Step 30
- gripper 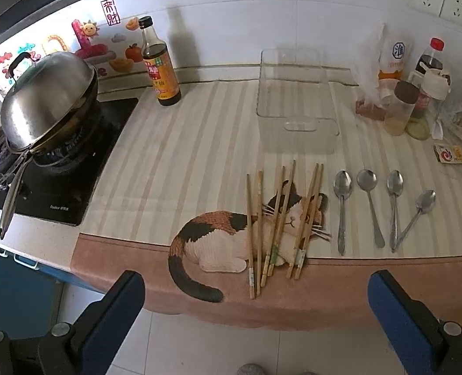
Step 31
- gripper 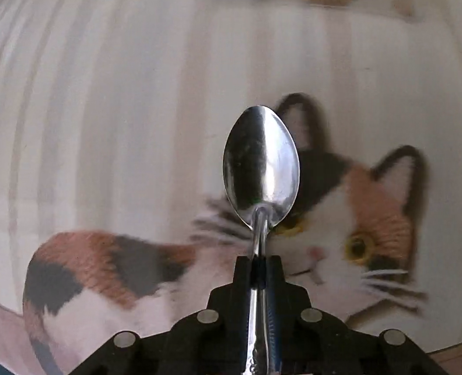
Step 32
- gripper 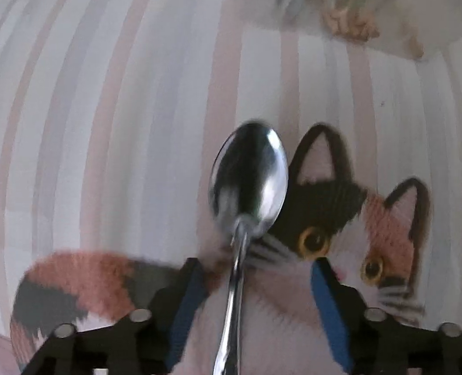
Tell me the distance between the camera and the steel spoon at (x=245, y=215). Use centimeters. approximately 11.8 cm
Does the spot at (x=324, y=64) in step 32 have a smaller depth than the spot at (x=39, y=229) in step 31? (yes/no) yes
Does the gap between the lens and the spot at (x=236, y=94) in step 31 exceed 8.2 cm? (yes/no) yes
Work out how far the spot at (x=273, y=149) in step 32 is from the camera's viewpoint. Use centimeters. approximately 12.1 cm
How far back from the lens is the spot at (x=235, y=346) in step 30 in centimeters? approximately 109.1 cm
